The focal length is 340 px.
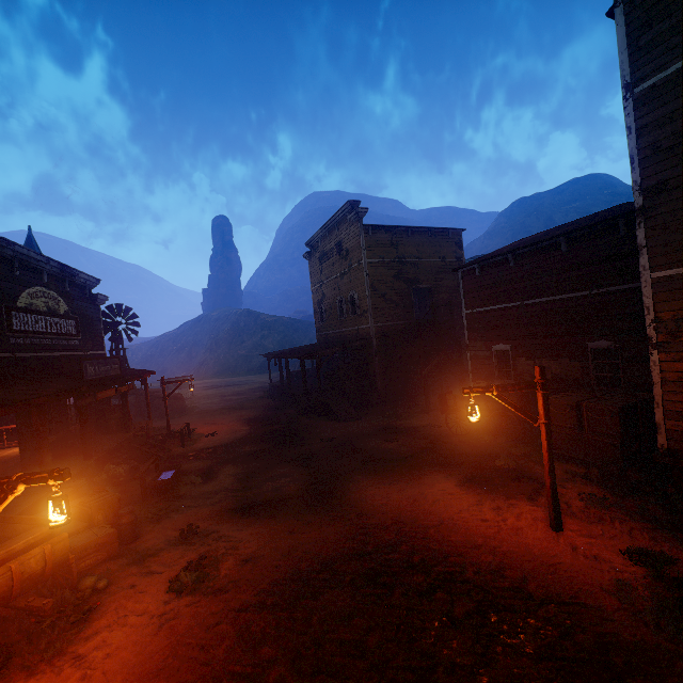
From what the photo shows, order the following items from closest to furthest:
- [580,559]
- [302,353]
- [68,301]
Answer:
1. [580,559]
2. [68,301]
3. [302,353]

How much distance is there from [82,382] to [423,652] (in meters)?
13.0

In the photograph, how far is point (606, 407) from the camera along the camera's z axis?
9.34 m

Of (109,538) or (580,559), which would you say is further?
(109,538)

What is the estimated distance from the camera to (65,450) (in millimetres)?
13086

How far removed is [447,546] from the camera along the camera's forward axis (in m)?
6.88

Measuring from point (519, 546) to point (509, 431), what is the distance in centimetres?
732

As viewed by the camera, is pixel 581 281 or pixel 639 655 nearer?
pixel 639 655

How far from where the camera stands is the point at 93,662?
5094 millimetres

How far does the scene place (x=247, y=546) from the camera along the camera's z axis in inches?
301

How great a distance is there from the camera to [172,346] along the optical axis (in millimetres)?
78562

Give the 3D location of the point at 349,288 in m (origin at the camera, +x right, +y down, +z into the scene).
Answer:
(0.54, -3.59, 23.22)

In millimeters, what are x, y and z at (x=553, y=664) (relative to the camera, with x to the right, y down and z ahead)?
(2692, 4103, 4340)

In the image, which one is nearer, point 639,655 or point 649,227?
point 639,655

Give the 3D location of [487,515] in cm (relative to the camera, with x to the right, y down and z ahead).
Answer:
(333, 399, 781)

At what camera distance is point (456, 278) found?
78.3 feet

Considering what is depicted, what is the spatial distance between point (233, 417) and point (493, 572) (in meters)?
19.1

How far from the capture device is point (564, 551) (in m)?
6.37

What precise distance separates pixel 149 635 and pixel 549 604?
631 cm

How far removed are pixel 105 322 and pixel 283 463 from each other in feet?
56.6

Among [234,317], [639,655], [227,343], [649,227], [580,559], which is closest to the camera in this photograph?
[639,655]

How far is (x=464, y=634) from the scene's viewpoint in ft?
16.1

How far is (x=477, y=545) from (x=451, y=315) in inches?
625
